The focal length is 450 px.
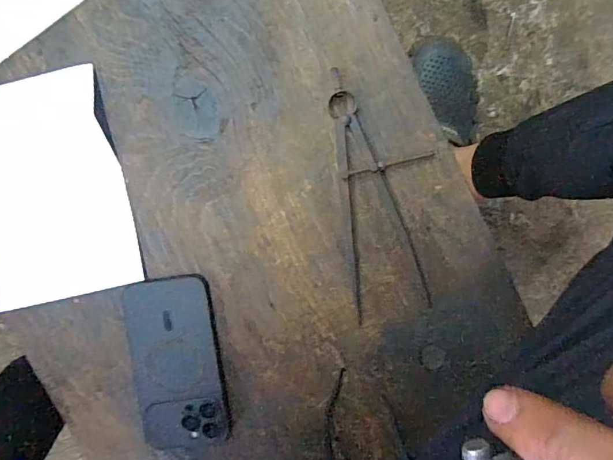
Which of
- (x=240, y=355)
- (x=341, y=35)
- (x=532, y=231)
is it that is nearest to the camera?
(x=341, y=35)

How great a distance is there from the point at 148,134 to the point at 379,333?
0.959 ft

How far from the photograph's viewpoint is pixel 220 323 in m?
0.45

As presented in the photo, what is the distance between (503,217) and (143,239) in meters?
0.55

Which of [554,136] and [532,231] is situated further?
[532,231]

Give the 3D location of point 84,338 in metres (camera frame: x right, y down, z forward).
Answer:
(-0.219, 0.107, 0.469)

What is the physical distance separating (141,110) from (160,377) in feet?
0.84

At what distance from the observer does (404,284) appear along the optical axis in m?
0.44

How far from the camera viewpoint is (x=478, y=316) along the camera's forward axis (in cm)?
43.7

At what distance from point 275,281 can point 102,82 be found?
0.25 m

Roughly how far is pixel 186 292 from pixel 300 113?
0.665 feet

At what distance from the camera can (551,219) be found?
707 mm

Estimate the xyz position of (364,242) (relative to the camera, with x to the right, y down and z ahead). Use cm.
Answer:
(5.6, 1.1, 43.0)

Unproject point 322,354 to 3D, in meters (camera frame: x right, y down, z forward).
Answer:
(0.016, 0.121, 0.451)

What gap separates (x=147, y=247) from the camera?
44.8cm

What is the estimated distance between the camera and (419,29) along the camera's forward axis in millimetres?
690

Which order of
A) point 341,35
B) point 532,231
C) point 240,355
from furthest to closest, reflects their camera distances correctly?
point 532,231
point 240,355
point 341,35

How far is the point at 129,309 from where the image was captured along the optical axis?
1.474 feet

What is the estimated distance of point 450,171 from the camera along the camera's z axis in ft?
1.37

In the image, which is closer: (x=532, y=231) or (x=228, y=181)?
(x=228, y=181)

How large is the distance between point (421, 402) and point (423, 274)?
4.78 inches

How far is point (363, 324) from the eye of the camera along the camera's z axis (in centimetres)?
44.1

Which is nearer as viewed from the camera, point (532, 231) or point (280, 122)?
point (280, 122)
